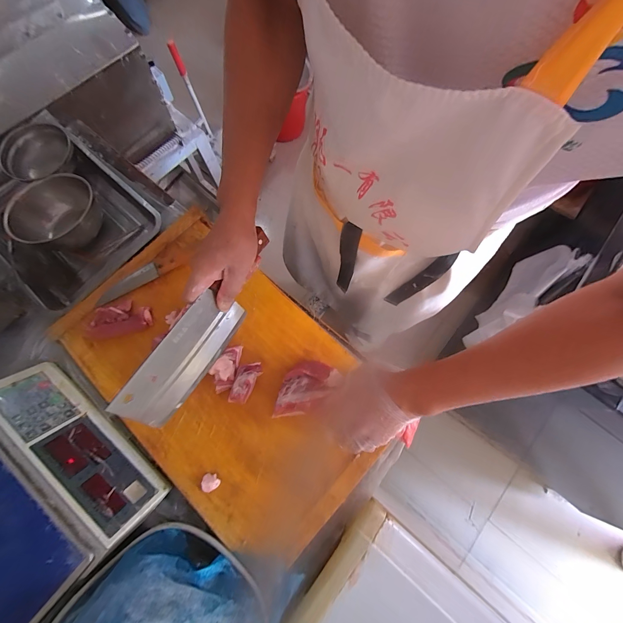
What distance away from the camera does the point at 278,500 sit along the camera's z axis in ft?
1.52

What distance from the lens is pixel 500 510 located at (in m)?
1.25

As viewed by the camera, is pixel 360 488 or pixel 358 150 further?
pixel 360 488

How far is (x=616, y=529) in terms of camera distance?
126.6 centimetres

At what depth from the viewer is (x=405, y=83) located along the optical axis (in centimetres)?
15.0

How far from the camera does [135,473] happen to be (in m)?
0.48

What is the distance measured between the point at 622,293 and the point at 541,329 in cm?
6.9

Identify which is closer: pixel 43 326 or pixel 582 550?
pixel 43 326

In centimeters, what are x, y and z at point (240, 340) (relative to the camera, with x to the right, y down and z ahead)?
(-12.9, 5.3, 52.8)

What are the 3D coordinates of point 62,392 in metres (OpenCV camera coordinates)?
(-0.445, 0.146, 0.518)

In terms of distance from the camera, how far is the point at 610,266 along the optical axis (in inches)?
24.78

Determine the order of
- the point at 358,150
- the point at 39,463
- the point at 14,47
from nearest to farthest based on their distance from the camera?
the point at 358,150 → the point at 39,463 → the point at 14,47

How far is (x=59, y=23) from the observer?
2.545 ft

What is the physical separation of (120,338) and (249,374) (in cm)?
26.1

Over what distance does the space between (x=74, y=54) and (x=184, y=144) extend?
14.66 inches

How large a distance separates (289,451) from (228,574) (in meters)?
0.18

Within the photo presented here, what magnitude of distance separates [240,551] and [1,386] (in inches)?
18.85

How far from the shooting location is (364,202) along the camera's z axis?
1.109 feet

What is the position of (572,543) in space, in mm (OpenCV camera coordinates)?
(1111, 989, 1233)

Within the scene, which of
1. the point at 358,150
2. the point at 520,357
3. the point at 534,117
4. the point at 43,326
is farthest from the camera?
the point at 43,326

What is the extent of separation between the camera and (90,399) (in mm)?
527

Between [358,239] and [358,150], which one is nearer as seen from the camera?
[358,150]

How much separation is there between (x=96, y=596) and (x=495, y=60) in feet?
2.14
